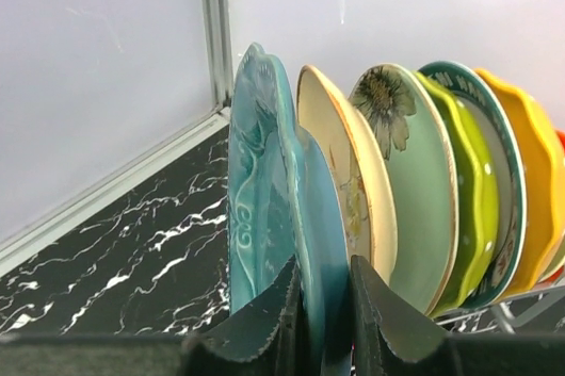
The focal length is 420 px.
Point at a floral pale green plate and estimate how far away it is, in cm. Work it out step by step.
Pixel: (399, 111)
Edge pixels: (388, 64), (439, 298)
Span in the image = sqrt((439 - 388)**2 + (298 - 64)**2) = 239 px
True span ~ 16.3 cm
Distance = focal length * true span / span in the image = 420 * 16.3 / 239 = 28.6 cm
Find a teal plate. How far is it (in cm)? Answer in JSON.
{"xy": [461, 81], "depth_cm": 29.4}
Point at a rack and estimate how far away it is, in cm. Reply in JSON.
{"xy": [465, 322], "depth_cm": 57.6}
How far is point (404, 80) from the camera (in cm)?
27.8
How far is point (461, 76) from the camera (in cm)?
28.9
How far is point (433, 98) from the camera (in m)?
0.274
